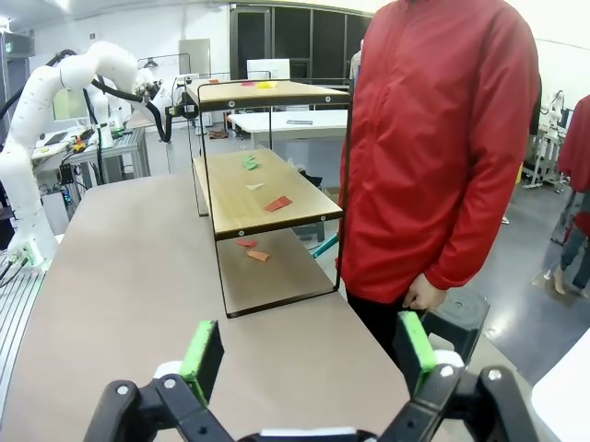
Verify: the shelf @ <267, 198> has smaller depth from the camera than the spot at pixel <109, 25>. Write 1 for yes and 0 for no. 1
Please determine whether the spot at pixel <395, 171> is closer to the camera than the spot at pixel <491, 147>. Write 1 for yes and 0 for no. 0
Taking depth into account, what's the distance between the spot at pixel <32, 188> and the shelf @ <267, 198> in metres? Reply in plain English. The spot at pixel <32, 188> and the shelf @ <267, 198> sit about 0.80 metres from each other.
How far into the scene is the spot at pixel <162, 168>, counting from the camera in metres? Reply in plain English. Looking through the camera, the spot at pixel <162, 168> is about 3.37 metres away.
